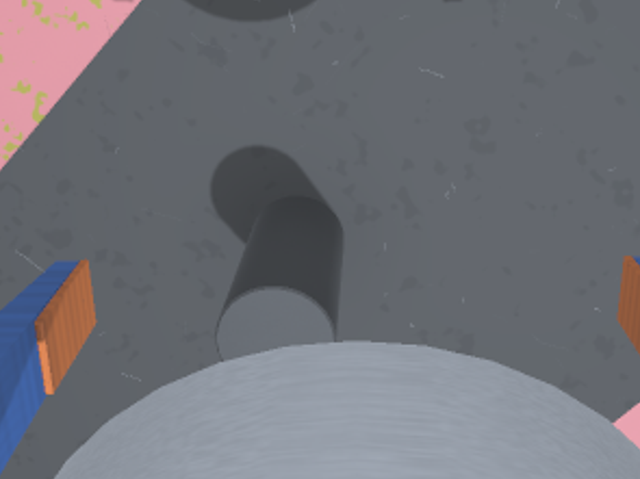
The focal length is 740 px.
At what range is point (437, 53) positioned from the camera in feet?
0.829

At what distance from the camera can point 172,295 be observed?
301mm

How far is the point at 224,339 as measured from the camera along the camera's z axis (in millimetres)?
224

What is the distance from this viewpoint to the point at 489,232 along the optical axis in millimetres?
281

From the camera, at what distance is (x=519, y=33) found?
0.813ft

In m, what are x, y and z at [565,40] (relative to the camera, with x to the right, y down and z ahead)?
(0.085, -0.069, 0.248)

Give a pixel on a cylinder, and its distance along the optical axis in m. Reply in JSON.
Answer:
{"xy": [285, 280], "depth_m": 0.219}

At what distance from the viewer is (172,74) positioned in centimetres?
26.2

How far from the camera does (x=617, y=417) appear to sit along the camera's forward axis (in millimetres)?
312

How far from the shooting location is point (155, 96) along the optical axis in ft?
0.874
